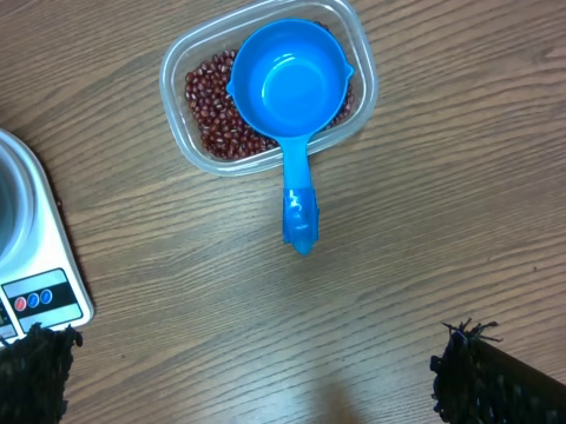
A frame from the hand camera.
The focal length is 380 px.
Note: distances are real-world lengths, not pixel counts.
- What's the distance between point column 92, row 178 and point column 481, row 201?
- 37.3 cm
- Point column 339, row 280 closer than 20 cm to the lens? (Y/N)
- N
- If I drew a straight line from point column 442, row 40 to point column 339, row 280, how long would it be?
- 24.1 cm
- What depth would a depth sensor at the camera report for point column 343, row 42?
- 29.8 cm
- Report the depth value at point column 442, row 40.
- 35.3 cm
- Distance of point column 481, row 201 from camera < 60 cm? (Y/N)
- Y
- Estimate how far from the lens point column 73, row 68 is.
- 35.6 cm
